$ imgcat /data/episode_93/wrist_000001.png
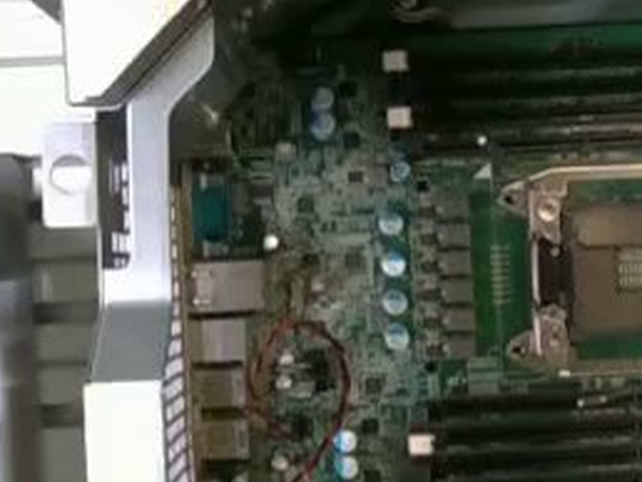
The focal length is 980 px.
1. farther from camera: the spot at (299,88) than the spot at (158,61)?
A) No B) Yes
B) Yes
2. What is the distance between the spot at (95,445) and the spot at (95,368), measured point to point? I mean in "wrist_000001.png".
16 mm.
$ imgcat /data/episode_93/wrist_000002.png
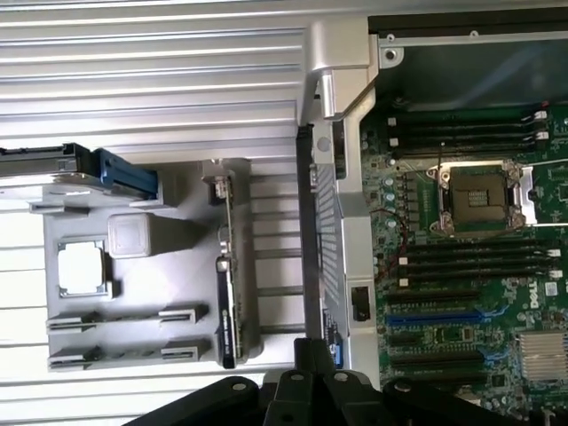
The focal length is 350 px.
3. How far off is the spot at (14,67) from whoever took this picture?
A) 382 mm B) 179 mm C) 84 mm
A) 382 mm
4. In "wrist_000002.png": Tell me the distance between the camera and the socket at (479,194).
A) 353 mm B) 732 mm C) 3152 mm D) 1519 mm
A) 353 mm
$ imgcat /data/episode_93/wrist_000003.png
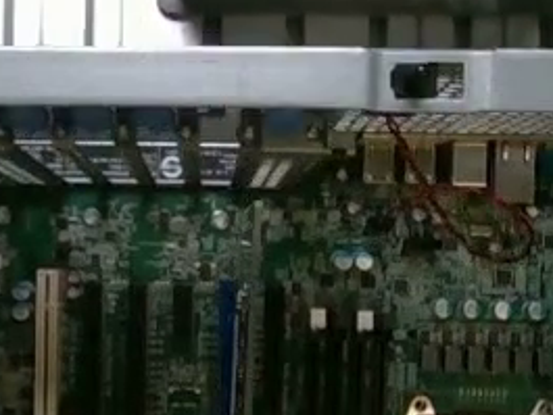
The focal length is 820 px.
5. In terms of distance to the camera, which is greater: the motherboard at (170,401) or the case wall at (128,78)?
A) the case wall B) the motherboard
B) the motherboard
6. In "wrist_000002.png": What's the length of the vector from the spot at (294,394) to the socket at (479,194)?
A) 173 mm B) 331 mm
B) 331 mm
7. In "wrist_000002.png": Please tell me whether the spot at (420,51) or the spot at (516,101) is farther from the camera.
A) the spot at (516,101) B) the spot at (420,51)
A) the spot at (516,101)
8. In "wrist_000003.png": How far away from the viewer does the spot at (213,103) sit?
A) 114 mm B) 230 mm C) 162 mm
B) 230 mm
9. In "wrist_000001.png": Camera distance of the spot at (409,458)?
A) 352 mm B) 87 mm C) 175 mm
A) 352 mm
